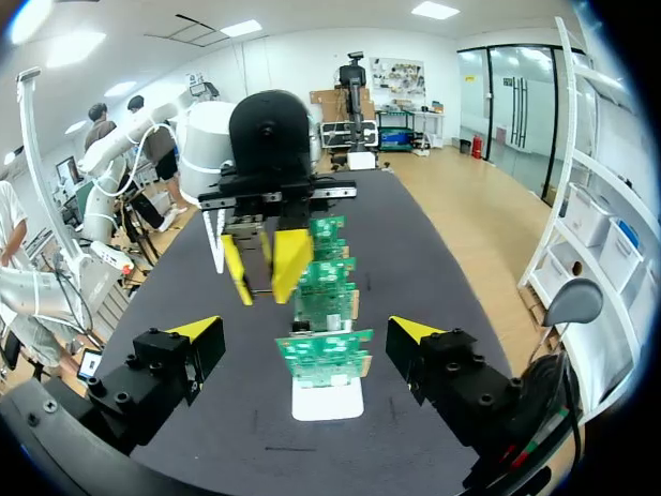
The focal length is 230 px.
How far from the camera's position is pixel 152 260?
4.909 feet

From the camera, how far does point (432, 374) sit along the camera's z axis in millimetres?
66

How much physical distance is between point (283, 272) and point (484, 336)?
1.022 feet

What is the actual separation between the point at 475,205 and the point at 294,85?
125.49 inches

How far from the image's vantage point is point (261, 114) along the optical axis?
0.141m

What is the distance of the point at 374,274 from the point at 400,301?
72mm

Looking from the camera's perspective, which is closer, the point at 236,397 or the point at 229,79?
the point at 236,397

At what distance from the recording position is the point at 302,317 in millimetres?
247

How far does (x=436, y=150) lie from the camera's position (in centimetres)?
358.5

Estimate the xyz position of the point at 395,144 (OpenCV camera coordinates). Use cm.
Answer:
(114.1, -175.8, 346.5)

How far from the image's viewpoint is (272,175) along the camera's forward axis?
169 millimetres

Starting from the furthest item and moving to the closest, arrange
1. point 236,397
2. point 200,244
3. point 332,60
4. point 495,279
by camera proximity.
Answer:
point 332,60
point 495,279
point 200,244
point 236,397

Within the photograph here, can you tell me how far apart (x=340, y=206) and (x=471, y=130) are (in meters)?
4.303

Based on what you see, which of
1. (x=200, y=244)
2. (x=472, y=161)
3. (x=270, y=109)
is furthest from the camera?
(x=472, y=161)

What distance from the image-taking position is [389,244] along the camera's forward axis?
44.7 cm

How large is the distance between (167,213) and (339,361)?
3.095 metres

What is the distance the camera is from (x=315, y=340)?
0.142 metres

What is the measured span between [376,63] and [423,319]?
4.094 meters

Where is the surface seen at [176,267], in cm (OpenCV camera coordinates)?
(-35.8, 4.8, 43.9)

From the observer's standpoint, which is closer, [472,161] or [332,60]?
[332,60]

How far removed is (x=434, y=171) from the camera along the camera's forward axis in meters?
2.717

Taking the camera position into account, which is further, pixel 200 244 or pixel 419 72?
pixel 419 72

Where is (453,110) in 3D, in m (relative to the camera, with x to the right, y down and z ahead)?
(2.426, -2.584, 3.278)
